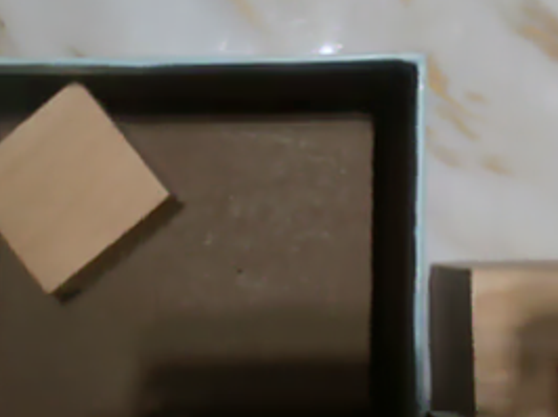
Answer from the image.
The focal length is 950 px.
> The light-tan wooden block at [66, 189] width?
Looks like 49 millimetres.
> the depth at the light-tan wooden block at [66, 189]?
I'd say 298 millimetres.
